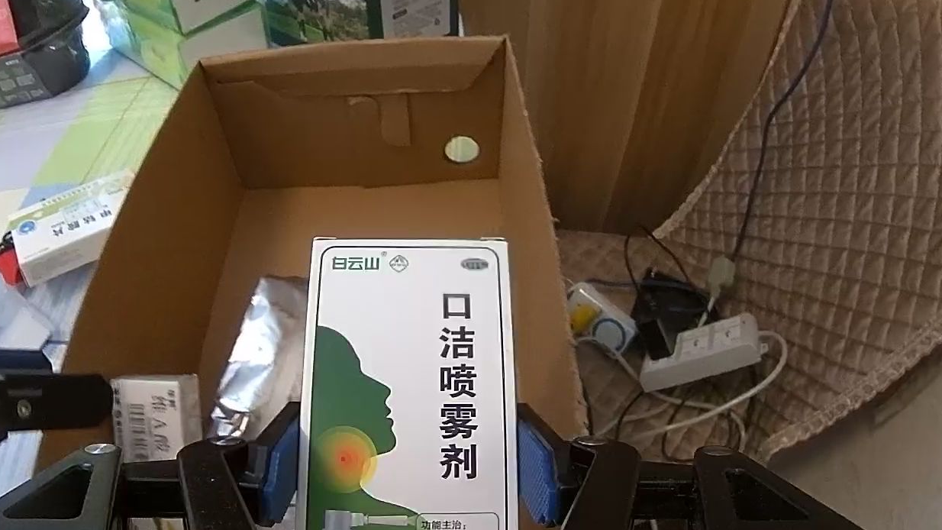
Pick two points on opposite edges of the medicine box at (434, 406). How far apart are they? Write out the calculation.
True size ≈ 4.9 cm
Edge pixels: (301, 406), (515, 406)
Size in the image = 515 - 301 = 214 px
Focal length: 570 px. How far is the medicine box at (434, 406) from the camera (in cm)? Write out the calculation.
Distance = focal length · true size / size in the image = 570 · 4.9 / 214 = 13.1 cm
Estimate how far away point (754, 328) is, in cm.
57.5
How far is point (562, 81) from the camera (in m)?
0.715
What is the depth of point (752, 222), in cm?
63.5
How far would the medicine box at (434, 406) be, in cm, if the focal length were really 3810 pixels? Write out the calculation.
Distance = focal length · true size / size in the image = 3810 · 4.9 / 214 = 87.2 cm
